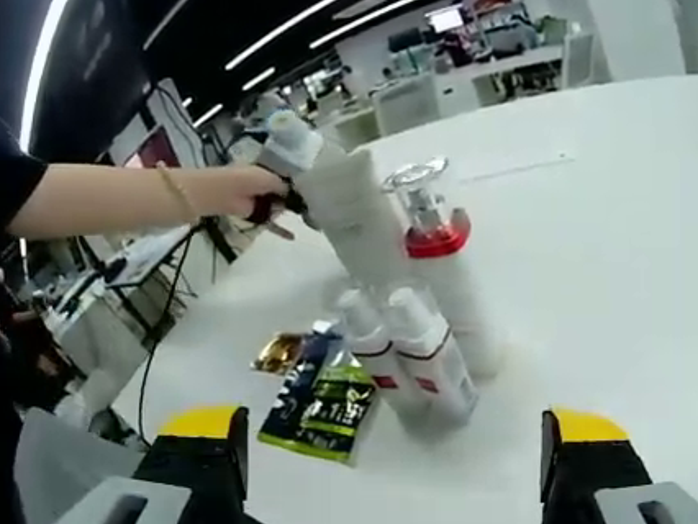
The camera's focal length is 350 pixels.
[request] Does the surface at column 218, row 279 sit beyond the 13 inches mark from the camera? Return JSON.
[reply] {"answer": true}
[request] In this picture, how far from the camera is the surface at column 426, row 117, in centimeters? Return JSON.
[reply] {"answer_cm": 192.3}
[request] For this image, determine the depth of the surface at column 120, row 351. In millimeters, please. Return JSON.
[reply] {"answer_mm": 1491}
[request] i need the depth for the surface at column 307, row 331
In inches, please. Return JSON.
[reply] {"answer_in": 16.4}
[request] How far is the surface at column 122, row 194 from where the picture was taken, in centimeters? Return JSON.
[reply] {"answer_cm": 31.9}
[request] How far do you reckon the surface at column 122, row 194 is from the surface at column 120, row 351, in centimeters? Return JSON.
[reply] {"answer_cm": 160.8}
